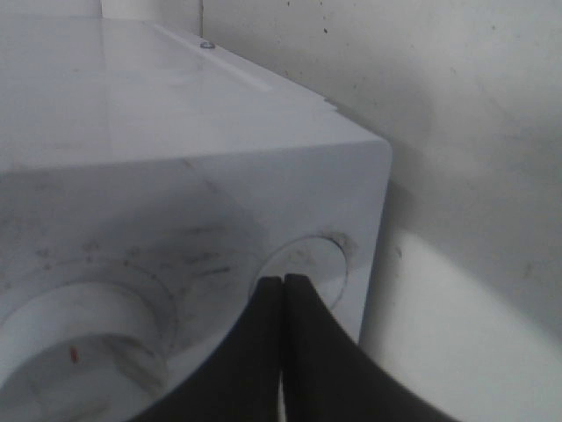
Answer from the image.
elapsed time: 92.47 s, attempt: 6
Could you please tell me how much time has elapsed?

92.47 s

What's the camera's distance to the point at 327,227 in inches?

~5.2 in.

Estimate depth: the point at 71,214. Give it in inches.

~3.8 in.

Where along the depth axis is the point at 377,275, counting from the camera in inches?

~6.9 in.

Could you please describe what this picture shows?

A pale, box-shaped object with a flat circle and a larger rounded part on its front sits on a light grey surface, with a dark pointed gripper tip in the foreground.

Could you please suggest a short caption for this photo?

Gripper near a pale box

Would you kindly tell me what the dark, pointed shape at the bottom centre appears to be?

It appears to be the tip of the gripper, seen as a dark silhouette.

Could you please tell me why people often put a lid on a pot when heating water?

A lid keeps heat and steam in, so the water boils faster.

Does the point at 529,94 appear deeper in the image than the round button located at 308,260?

No.

